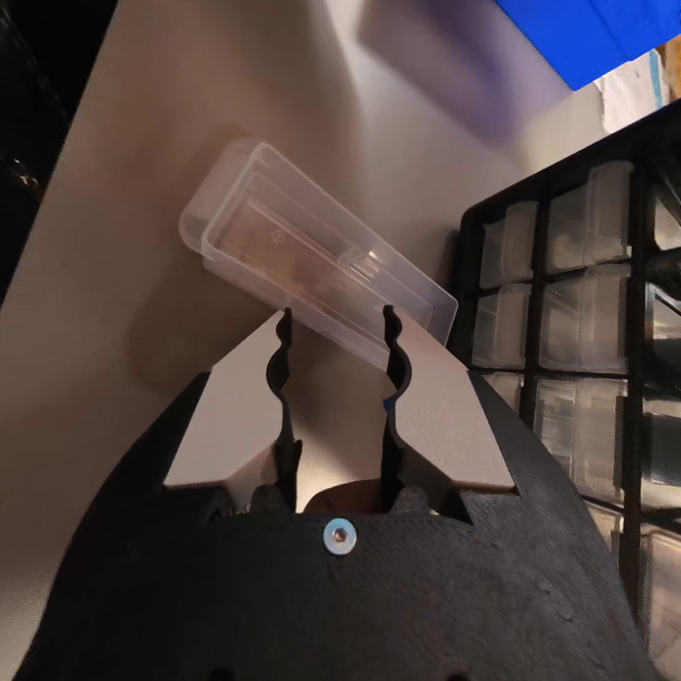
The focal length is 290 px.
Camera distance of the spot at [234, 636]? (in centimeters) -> ~4.0 cm
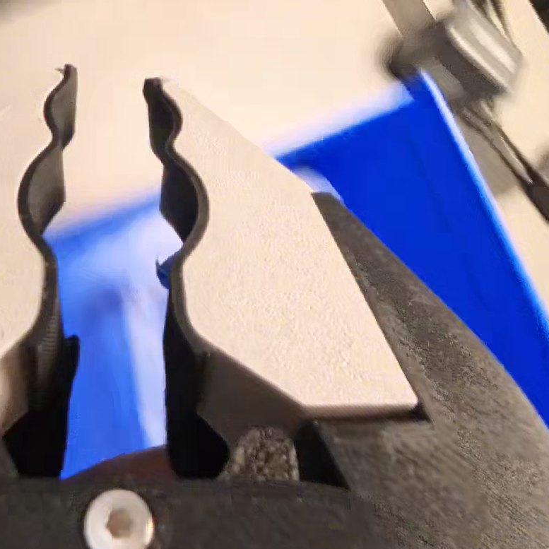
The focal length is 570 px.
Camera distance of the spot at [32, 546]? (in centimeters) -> ~5.2 cm
